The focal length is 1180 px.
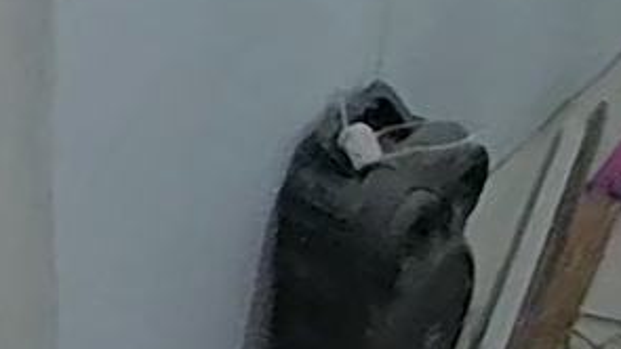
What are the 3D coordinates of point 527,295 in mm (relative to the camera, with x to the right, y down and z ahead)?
(235, 132, 1301)

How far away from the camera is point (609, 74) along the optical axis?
166.3 cm

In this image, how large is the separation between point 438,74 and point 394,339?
462 millimetres

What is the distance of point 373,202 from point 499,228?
0.401 m

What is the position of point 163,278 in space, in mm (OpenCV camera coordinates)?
(-132, 93, 1048)

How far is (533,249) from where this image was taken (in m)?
1.334

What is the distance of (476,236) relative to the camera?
1.352 metres

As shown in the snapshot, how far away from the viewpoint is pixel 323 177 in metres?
1.016

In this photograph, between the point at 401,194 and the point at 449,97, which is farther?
the point at 449,97

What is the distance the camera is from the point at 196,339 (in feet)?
3.438

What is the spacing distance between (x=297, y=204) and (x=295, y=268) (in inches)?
2.31

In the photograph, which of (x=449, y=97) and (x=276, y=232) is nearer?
(x=276, y=232)

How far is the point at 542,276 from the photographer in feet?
4.358

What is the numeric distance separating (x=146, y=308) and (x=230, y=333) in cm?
8.2

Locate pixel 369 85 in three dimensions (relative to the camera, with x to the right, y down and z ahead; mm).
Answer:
(51, -78, 1055)

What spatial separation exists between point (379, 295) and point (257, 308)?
4.33 inches

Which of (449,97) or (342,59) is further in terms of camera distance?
(449,97)

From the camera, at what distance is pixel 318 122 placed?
3.410 ft

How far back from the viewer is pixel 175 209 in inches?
41.45

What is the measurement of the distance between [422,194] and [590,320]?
0.392m

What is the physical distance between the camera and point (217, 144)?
1.048 metres
